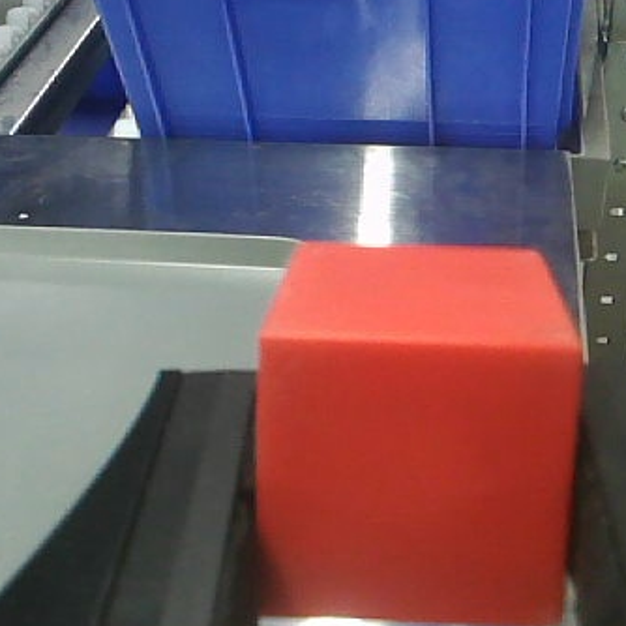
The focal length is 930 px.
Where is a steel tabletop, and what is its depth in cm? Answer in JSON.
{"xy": [448, 182], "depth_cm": 61.7}
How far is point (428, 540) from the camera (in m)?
0.10
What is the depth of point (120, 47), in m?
0.65
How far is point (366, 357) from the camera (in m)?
0.09
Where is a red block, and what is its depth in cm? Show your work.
Location: (420, 424)
Edges: (256, 449), (574, 457)
Size in pixels = √((574 − 256)² + (457 − 449)²) = 318 px
True size ≈ 3.4 cm
Depth = focal length × true size / size in pixels = 930 × 3.4 / 318 = 9.9 cm
